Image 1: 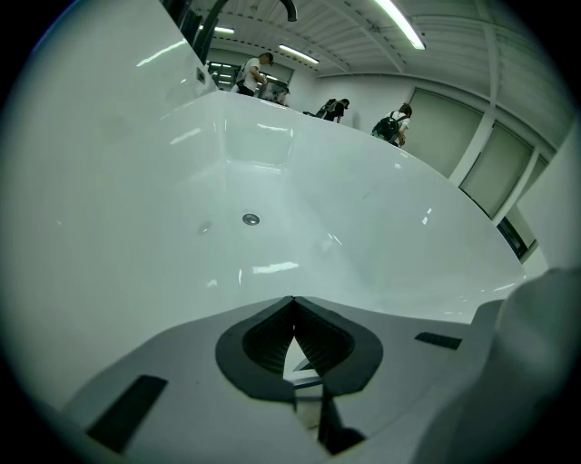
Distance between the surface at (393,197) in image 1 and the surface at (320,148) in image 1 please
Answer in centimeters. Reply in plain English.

Somewhere around 51.6 centimeters.

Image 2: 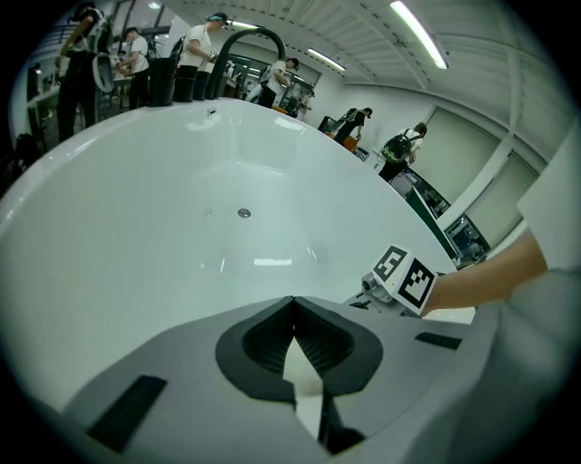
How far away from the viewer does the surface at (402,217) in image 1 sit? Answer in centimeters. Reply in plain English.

Around 39.7 centimeters.

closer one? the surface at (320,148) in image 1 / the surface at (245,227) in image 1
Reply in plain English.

Closer: the surface at (245,227) in image 1

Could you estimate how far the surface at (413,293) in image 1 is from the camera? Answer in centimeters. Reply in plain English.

I'd say 34.6 centimeters.

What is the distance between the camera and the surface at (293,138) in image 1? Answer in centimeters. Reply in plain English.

Approximately 87.4 centimeters.

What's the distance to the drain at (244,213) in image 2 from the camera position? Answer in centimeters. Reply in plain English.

66.7 centimeters from the camera.

